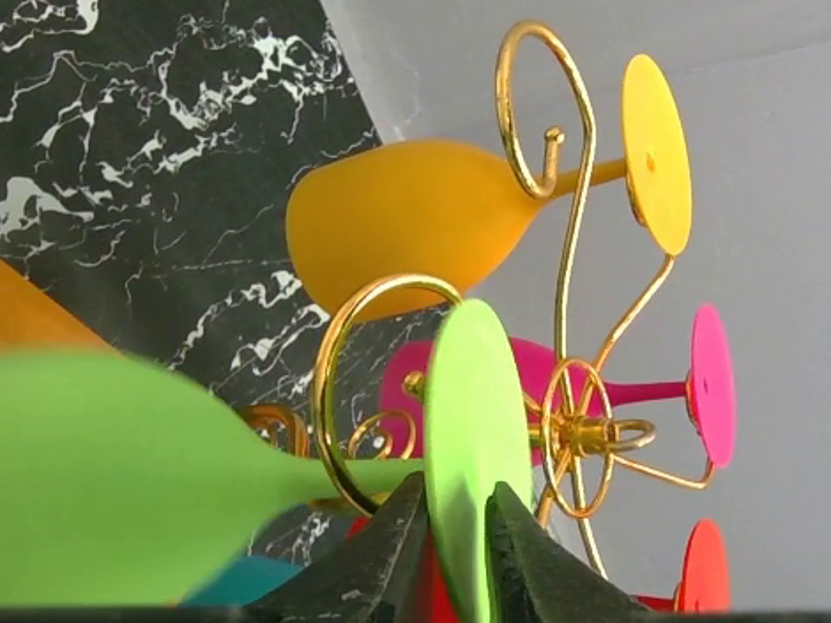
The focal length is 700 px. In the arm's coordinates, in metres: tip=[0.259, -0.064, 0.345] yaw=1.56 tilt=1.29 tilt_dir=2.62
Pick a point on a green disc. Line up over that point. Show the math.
Green disc: at (476, 441)
Where the gripper would land: (457, 498)
Error right in the picture ≈ 0.004 m
Error up in the picture ≈ 0.012 m
Picture right, in the arm's axes = (cos(yaw), sin(yaw)) = (cos(1.56), sin(1.56)) = (0.011, 1.000)
Picture up, in the arm's axes = (-sin(yaw), cos(yaw)) = (-1.000, 0.011)
Move = error right · picture right + error up · picture up = 0.004 · (0.011, 1.000) + 0.012 · (-1.000, 0.011) = (-0.012, 0.004) m
New position = tip + move = (0.259, -0.064) + (-0.012, 0.004) = (0.247, -0.060) m
Distance to move = √((-0.012)² + 0.004²) = 0.013 m
Lined up to begin with (within 0.02 m)? 0.013 < 0.02, so yes
